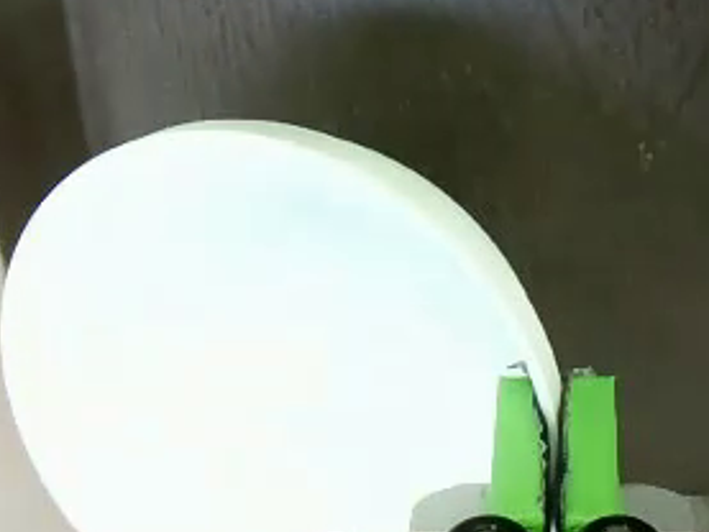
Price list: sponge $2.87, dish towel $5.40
how far is it the bowl located at 254,318 to the spot at 159,487 -> 51 mm
Is the spot at 65,300 located more distant from the camera compared to the spot at 70,39? -> no
Roughly how far is the spot at 75,300 from the spot at 293,21 in the actual scene? -> 78 mm
Looking at this photo, is the spot at 415,134 or the bowl located at 254,318 farther from where the picture was taken? -> the spot at 415,134
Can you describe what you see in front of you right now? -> A large, bright white, rounded object that looks like a plate or bowl fills much of the view, with its rim between two green gripper fingers. Behind it is a dark, brownish-grey surface.
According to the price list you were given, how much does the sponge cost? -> $2.87
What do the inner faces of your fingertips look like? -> They are dark with a rough, jagged edge.
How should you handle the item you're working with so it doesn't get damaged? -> Keep a firm but gentle grip on its rim and move it slowly, without tilting it suddenly.
